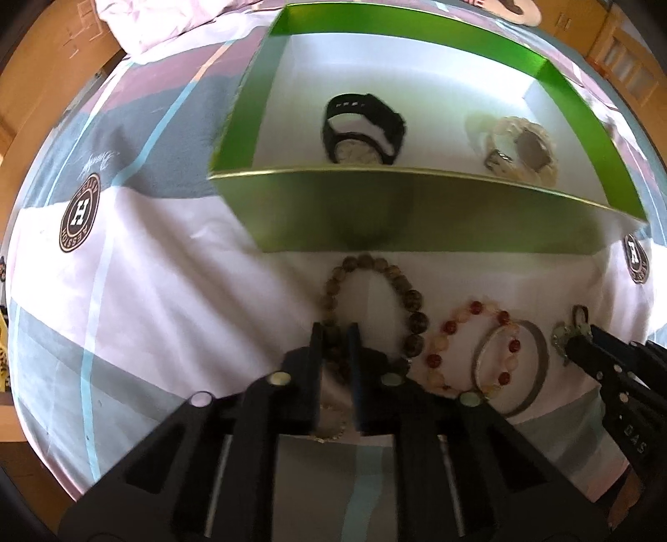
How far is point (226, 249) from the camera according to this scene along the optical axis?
139mm

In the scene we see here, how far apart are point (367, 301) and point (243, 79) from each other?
4.93 inches

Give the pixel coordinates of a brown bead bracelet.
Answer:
[375,300]

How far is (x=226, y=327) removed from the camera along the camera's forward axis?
124 mm

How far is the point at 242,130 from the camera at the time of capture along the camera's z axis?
3.73 inches

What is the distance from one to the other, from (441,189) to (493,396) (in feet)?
0.400

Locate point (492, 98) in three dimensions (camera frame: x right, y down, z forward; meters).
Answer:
(0.169, -0.177, 0.189)

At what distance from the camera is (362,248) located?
0.135m

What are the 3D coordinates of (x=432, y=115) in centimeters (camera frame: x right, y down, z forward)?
(8.1, -12.3, 17.4)

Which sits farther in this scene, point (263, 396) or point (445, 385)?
point (445, 385)

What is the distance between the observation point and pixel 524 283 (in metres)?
0.133

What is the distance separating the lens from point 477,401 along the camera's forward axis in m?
0.062

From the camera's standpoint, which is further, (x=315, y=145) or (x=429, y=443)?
(x=315, y=145)

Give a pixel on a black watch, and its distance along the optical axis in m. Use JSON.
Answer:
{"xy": [362, 126], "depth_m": 0.167}

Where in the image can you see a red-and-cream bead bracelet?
(471, 346)

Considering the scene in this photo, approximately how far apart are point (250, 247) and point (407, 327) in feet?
0.316

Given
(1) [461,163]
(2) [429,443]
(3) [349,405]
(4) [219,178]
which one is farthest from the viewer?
(1) [461,163]

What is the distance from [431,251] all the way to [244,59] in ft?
0.923

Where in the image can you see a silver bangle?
(525, 375)

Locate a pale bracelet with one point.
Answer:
(520, 150)

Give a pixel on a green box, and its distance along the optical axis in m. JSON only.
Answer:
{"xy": [417, 217], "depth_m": 0.099}

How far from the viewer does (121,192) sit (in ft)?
0.462

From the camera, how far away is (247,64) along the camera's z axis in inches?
7.97
